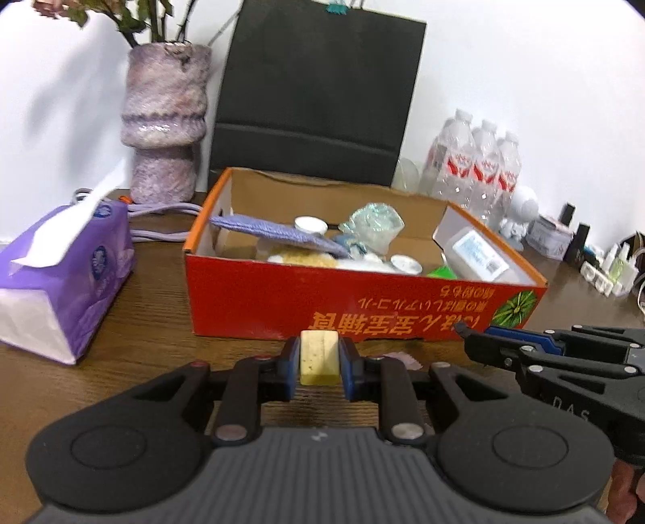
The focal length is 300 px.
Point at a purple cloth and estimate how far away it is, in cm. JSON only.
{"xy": [281, 233], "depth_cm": 21.1}
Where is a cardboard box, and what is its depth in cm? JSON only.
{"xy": [240, 297], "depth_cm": 19.3}
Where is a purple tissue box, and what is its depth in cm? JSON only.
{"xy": [65, 299], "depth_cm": 13.9}
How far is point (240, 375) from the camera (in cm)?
8.6
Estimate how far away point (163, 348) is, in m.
0.193
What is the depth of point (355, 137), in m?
0.372
